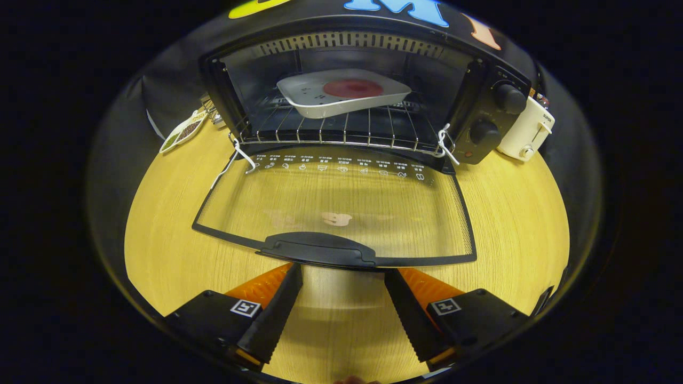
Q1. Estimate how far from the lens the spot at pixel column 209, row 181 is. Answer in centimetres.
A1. ~17.8 centimetres

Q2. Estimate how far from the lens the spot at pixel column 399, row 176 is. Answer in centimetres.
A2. ~19.0 centimetres

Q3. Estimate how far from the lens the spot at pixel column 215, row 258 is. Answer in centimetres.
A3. ~12.4 centimetres

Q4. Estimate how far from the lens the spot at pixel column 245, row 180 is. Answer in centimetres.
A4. ~17.9 centimetres

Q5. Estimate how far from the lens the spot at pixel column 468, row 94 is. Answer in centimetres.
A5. ~10.5 centimetres

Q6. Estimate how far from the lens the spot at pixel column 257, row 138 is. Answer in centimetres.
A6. ~18.4 centimetres

